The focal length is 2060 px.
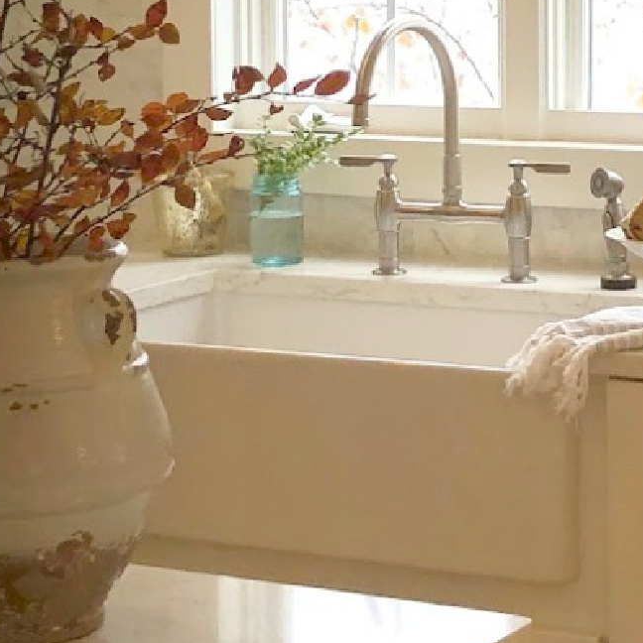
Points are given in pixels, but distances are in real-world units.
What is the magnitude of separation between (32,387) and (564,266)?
210 centimetres

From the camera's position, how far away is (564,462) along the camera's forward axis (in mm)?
2760

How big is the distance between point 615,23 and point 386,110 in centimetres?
45

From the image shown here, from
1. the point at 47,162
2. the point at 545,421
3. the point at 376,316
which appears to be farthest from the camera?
the point at 376,316

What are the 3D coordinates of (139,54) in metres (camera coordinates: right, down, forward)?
(-0.33, -0.49, 3.74)

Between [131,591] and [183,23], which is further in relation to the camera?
[183,23]

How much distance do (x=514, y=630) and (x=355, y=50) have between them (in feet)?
7.42

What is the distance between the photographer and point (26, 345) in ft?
4.75

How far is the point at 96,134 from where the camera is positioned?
144 inches

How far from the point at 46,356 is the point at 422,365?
4.69ft

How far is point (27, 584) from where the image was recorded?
1473 millimetres

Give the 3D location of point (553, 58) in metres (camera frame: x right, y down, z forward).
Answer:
(0.39, -0.45, 3.48)

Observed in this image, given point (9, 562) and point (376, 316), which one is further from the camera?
point (376, 316)

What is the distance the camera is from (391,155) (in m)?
3.47

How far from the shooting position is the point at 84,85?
3830 mm

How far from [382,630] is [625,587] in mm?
1243

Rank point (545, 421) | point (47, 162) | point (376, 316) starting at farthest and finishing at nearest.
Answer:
point (376, 316), point (545, 421), point (47, 162)

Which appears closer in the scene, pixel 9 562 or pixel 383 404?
pixel 9 562

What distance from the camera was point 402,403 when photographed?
113 inches

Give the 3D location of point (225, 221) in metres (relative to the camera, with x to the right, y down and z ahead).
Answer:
(-0.17, -0.18, 3.66)

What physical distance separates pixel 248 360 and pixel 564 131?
829 mm

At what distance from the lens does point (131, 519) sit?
150 cm

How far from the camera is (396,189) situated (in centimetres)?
345
